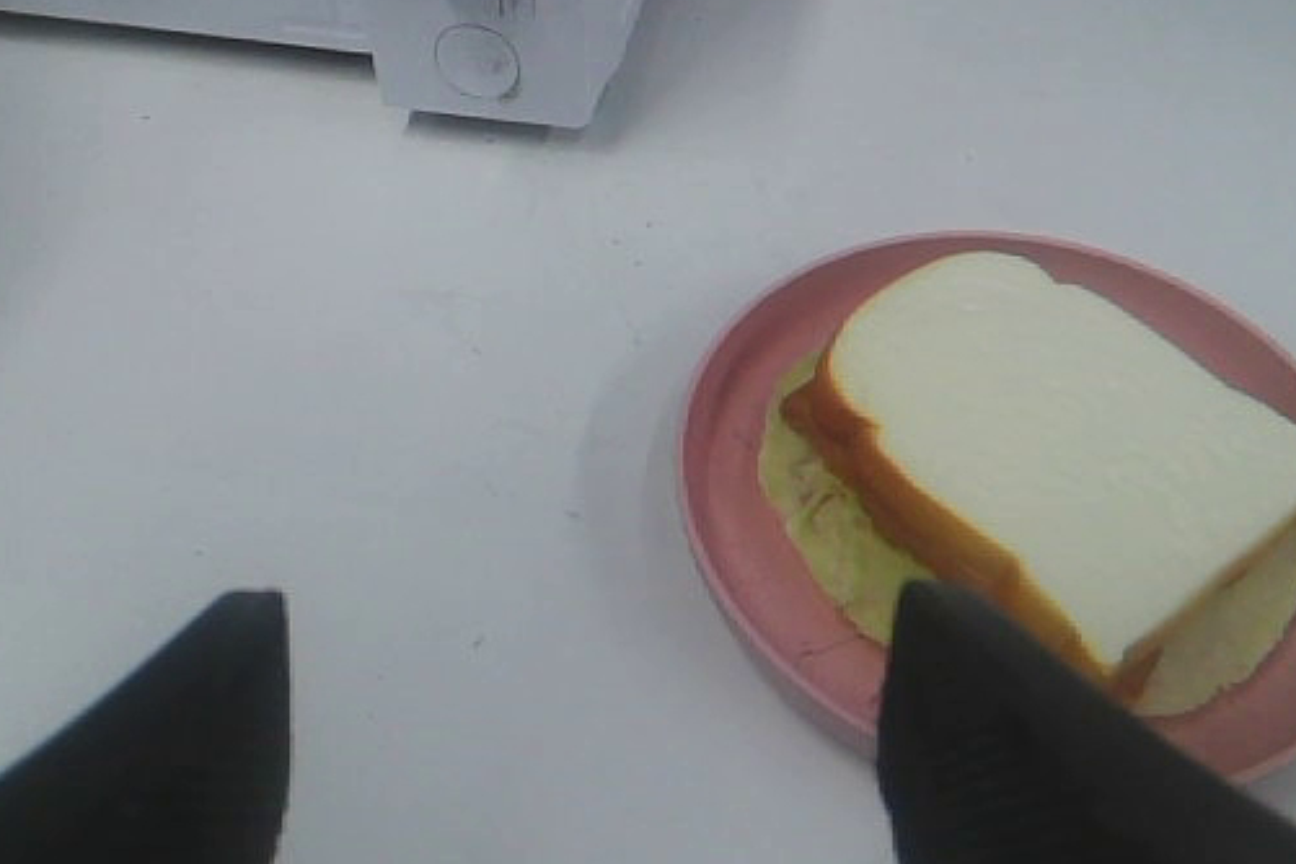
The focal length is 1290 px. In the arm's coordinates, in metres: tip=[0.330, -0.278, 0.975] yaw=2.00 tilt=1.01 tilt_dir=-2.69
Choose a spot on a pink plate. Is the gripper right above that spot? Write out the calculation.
Pink plate: at (728, 549)
Spot straight below the gripper: below the picture
Gap right in the picture ~ 0.041 m
Gap up in the picture ~ 0.148 m
Picture right, in the arm's axes = (cos(yaw), sin(yaw)) = (cos(2.00), sin(2.00)) = (-0.416, 0.909)
Picture up, in the arm's axes = (-sin(yaw), cos(yaw)) = (-0.909, -0.416)
Move = gap right * picture right + gap up * picture up = 0.041 * (-0.416, 0.909) + 0.148 * (-0.909, -0.416) = (-0.152, -0.024) m
Target = tip + move = (0.330, -0.278) + (-0.152, -0.024) = (0.178, -0.302) m
Length of the move = sqrt((-0.152)**2 + (-0.024)**2) = 0.154 m
Lined up (within 0.02 m)? 0.154 >= 0.02, so no
